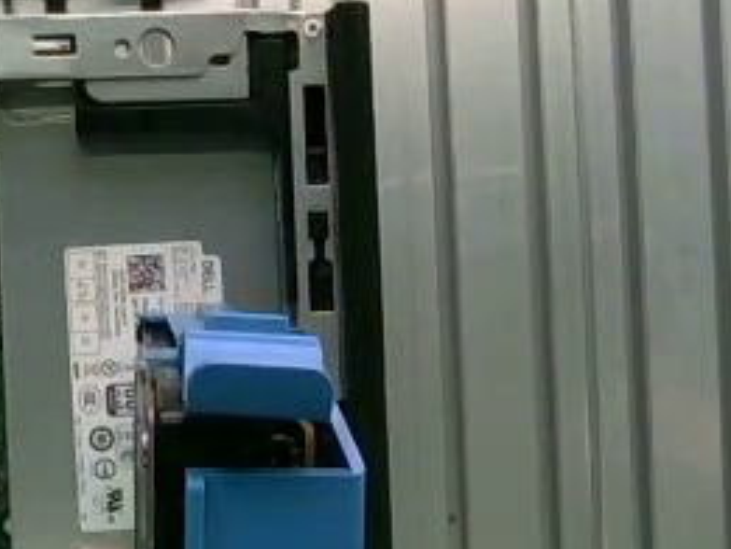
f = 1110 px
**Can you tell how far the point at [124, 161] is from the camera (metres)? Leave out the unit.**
0.295

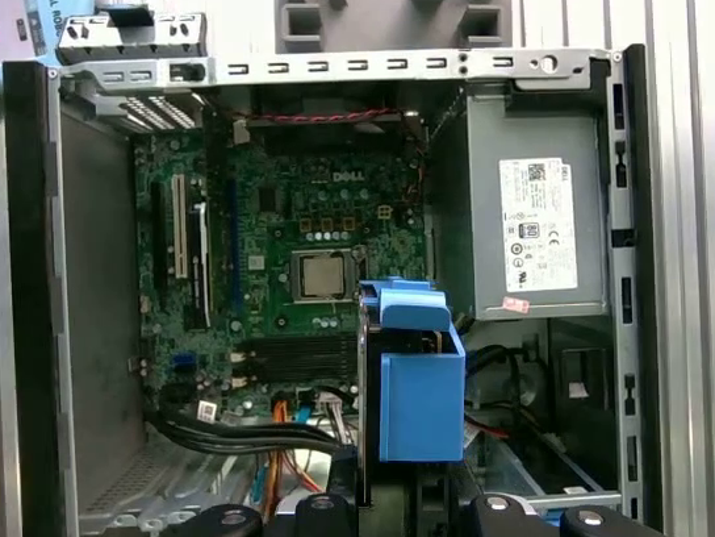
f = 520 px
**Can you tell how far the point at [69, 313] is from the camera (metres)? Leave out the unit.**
0.296

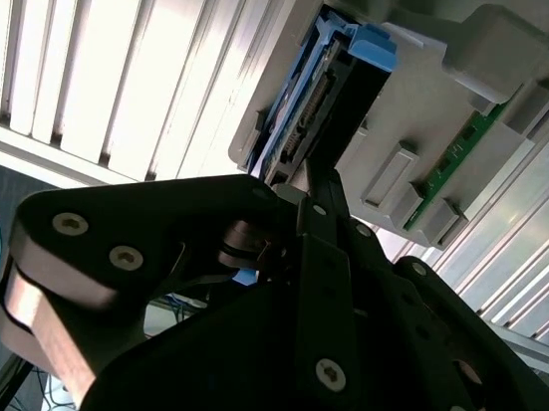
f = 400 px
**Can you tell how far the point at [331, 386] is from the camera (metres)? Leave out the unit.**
0.063

